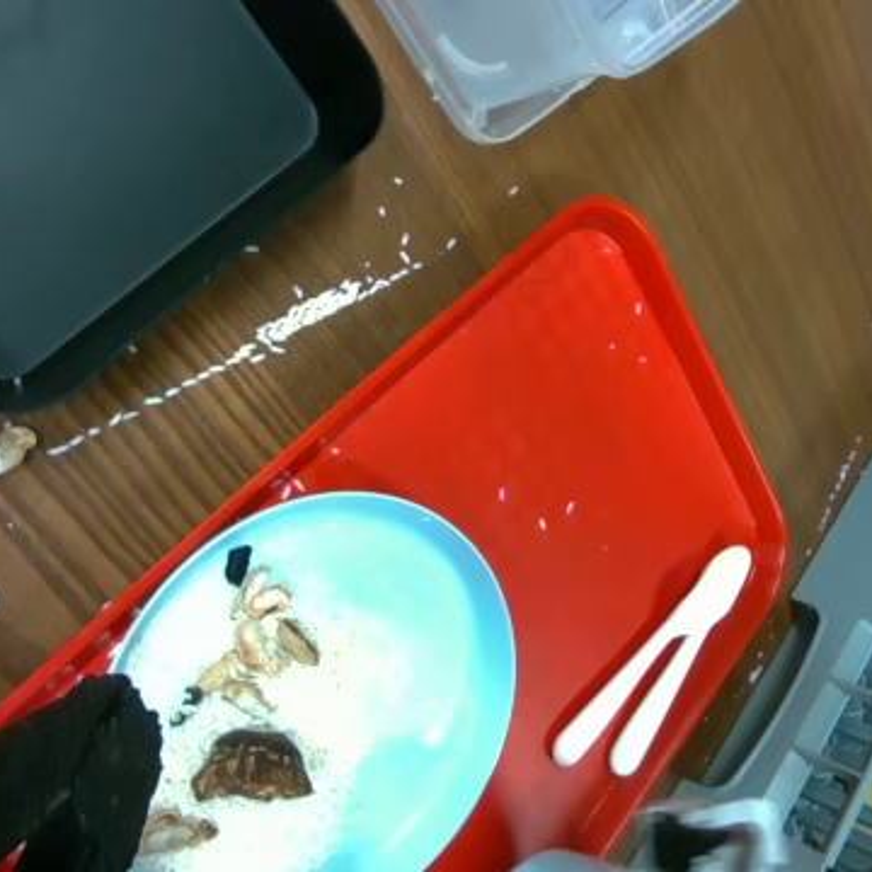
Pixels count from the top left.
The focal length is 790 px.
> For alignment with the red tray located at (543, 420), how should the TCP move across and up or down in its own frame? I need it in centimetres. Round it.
right 1 / down 10
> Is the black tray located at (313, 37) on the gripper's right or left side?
left
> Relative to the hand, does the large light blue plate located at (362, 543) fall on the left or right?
left
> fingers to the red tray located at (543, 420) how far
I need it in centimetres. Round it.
32
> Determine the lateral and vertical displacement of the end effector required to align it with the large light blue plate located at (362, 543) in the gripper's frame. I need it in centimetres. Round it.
left 7 / down 12
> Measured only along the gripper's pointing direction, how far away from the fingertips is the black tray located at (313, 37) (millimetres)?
265
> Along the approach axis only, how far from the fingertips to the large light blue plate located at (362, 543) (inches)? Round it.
8
